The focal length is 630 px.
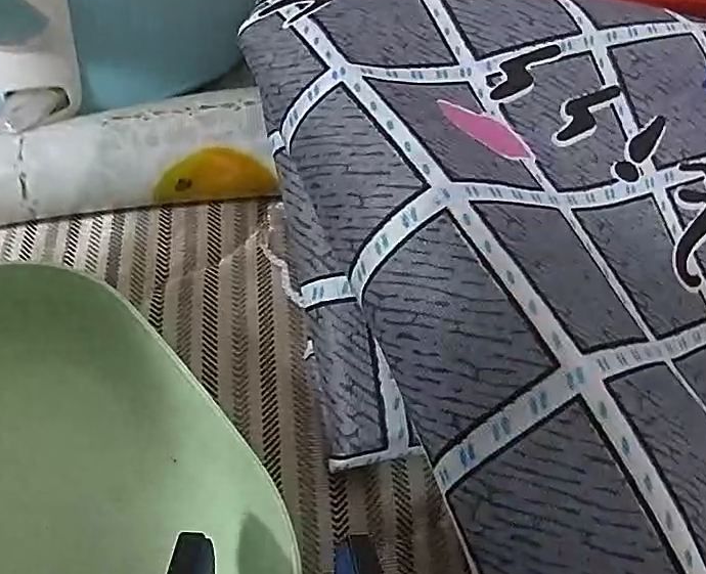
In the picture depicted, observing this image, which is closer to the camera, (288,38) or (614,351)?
(614,351)

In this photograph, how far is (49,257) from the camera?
187 millimetres

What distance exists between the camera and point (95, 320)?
14.6 cm

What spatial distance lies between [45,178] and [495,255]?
0.138m

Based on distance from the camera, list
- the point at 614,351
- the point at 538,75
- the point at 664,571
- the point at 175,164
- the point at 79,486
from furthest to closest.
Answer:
the point at 175,164
the point at 538,75
the point at 79,486
the point at 614,351
the point at 664,571

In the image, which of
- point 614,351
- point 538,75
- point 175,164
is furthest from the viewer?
point 175,164

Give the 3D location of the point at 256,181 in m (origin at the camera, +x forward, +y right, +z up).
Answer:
(0.190, -0.029, 0.033)

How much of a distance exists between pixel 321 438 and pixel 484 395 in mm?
64

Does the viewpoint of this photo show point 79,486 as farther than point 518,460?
Yes

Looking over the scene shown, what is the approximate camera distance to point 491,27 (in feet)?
0.537

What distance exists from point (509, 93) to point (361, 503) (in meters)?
0.112

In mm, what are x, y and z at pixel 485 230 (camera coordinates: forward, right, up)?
(117, 25, 11)

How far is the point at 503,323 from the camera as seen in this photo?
10.8 centimetres

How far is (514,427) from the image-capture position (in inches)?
4.03

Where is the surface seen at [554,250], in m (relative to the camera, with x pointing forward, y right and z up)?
(0.126, 0.041, 0.008)

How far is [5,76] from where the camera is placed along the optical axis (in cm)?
18.4

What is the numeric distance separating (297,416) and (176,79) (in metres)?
0.132

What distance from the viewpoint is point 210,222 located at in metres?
0.198

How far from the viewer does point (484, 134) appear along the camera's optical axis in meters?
0.148

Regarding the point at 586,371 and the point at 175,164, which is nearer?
the point at 586,371

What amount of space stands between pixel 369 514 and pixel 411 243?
0.226 ft

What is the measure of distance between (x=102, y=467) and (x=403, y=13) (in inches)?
5.64

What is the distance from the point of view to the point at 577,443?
0.097 m
